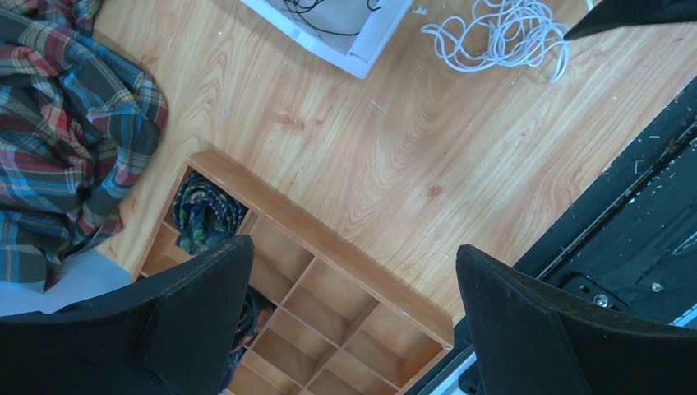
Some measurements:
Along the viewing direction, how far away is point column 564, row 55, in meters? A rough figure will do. 0.31
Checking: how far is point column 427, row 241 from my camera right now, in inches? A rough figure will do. 15
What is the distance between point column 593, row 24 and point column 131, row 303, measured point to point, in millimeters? 237
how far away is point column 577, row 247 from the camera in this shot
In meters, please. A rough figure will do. 0.36
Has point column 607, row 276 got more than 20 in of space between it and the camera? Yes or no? no
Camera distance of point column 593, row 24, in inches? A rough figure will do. 7
